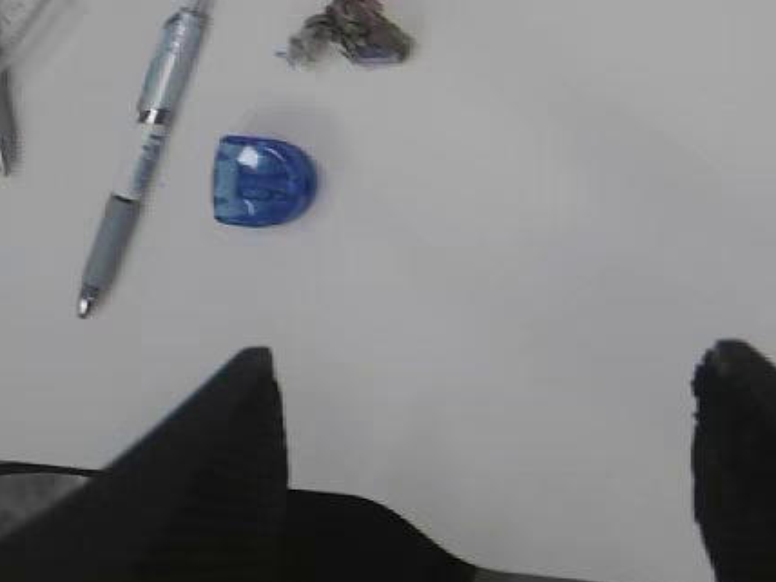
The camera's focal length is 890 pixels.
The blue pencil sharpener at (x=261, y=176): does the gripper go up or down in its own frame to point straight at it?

down

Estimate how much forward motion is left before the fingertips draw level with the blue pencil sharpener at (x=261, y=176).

231 millimeters

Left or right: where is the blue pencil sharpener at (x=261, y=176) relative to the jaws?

left

